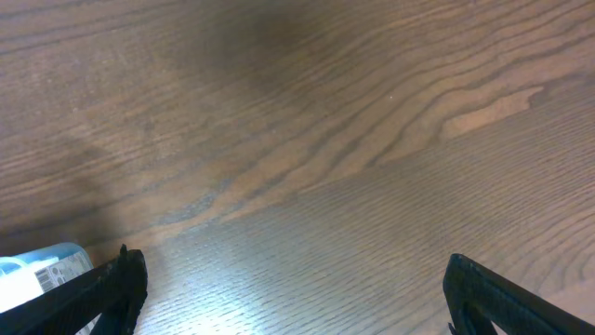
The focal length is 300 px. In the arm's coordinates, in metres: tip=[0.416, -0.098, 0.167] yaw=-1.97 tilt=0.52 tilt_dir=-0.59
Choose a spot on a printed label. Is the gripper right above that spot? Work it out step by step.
Printed label: pixel (38, 270)
Spot straight below the gripper: (274, 220)
Gap right in the image ≈ -0.164 m
Gap up in the image ≈ -0.029 m
Image right, in the arm's axes = (cos(yaw), sin(yaw)) = (cos(-1.97), sin(-1.97)) = (-0.389, -0.921)
Image up, in the arm's axes = (-sin(yaw), cos(yaw)) = (0.921, -0.389)
Move = gap right × image right + gap up × image up = -0.164 × (-0.389, -0.921) + (-0.029) × (0.921, -0.389) = (0.037, 0.162) m
Target = tip + move = (0.416, -0.098) + (0.037, 0.162) = (0.453, 0.064) m
Length of the move = √(0.037² + 0.162²) = 0.166 m
Lined up (within 0.02 m)? 0.166 ≥ 0.02, so no
